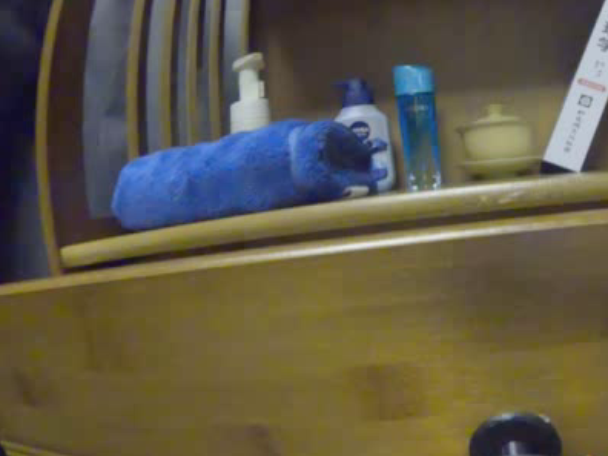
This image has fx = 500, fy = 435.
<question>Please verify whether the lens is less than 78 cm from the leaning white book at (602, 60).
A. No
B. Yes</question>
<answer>B.</answer>
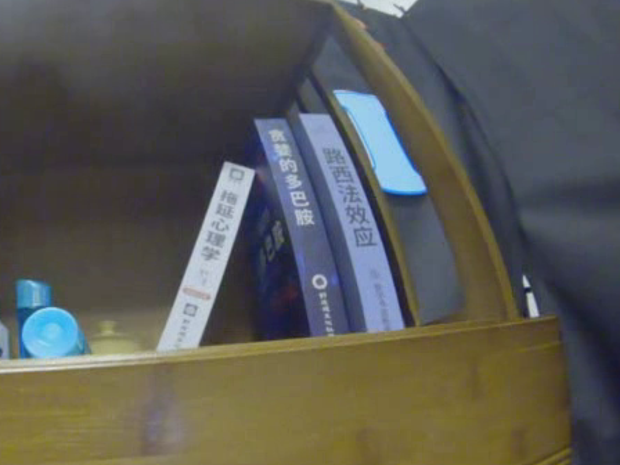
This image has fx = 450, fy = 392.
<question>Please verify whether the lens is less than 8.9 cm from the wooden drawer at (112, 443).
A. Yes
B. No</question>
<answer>B.</answer>
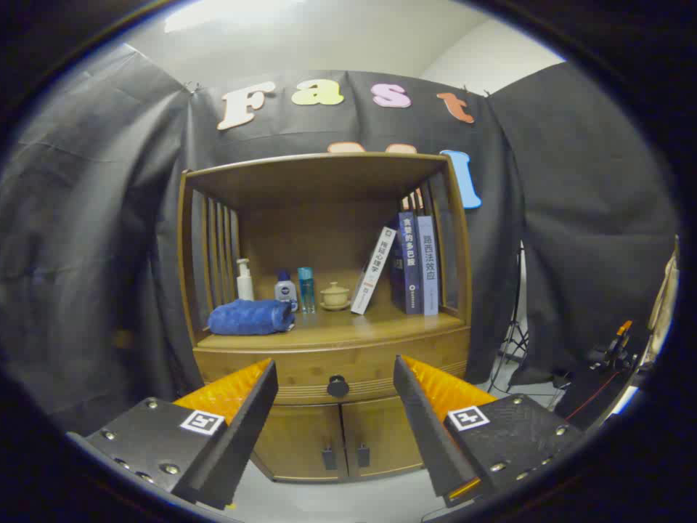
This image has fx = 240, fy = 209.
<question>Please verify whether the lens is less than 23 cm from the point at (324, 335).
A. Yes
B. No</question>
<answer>B.</answer>
